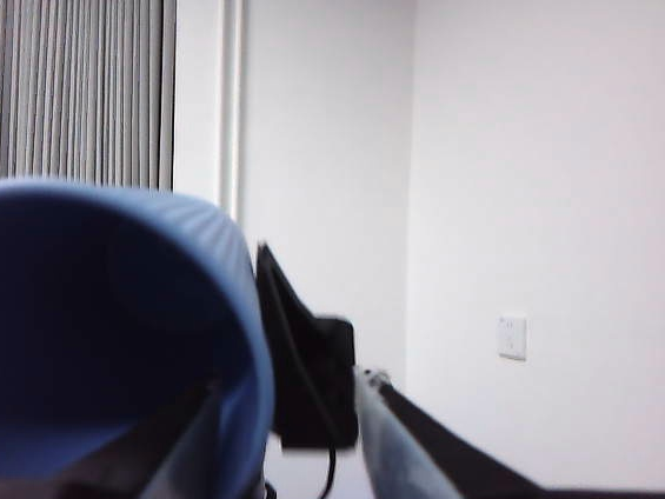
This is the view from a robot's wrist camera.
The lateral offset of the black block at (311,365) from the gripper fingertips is 0.2 inches to the right.
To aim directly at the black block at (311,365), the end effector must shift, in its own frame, down.
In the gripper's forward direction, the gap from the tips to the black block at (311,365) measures 3.3 inches.
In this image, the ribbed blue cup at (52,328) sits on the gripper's left.
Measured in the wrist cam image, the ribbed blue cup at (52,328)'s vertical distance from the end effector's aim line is 0.4 inches up.
